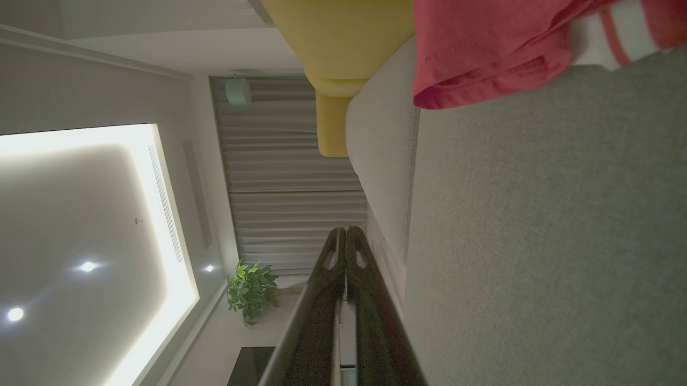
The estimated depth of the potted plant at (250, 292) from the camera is 131.1 in.
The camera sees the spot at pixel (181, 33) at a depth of 61.8 in.
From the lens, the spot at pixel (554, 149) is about 5.7 in away.
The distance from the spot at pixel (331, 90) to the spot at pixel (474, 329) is 77.0 in.
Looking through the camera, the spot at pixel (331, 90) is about 74.8 in away.
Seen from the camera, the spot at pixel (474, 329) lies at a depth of 8.8 in.
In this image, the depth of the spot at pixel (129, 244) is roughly 101.4 in.
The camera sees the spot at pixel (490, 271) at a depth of 7.9 in.
